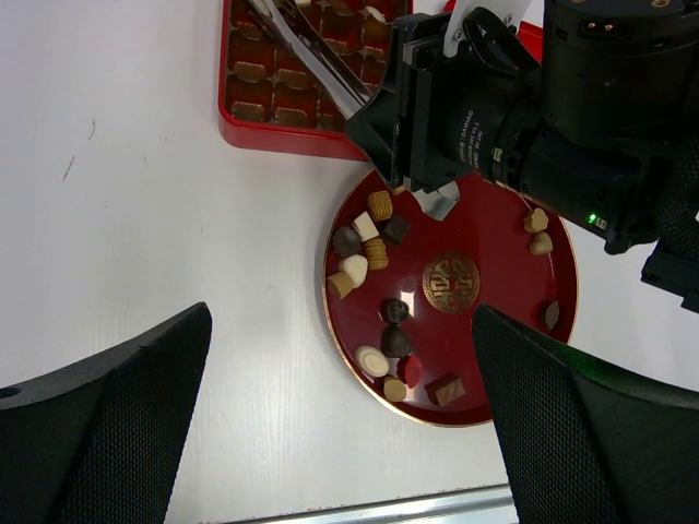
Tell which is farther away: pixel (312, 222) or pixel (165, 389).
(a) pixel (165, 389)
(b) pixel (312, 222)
(b) pixel (312, 222)
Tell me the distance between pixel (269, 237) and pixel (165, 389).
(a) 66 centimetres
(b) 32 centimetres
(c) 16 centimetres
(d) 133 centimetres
(b) 32 centimetres
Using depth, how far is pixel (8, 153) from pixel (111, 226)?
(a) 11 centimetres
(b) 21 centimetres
(a) 11 centimetres
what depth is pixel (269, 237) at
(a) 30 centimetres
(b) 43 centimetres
(b) 43 centimetres
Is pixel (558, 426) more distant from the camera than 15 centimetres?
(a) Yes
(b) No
(b) No
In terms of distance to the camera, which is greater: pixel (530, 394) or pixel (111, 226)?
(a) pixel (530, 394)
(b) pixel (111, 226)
(b) pixel (111, 226)
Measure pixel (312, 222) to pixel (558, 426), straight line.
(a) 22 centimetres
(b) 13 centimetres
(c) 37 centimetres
(c) 37 centimetres
